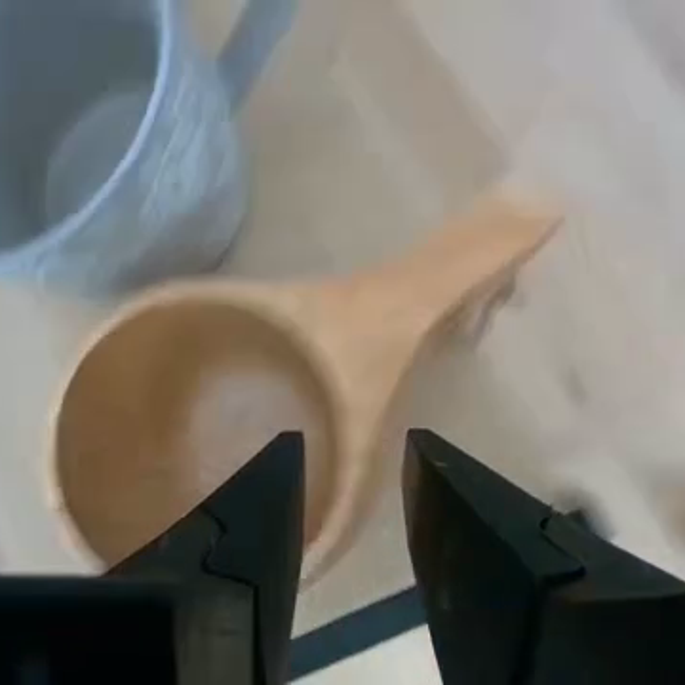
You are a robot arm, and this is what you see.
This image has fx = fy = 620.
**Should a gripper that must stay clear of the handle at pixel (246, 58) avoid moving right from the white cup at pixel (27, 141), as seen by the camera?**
yes

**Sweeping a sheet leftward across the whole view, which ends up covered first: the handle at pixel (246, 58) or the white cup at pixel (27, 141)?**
the handle

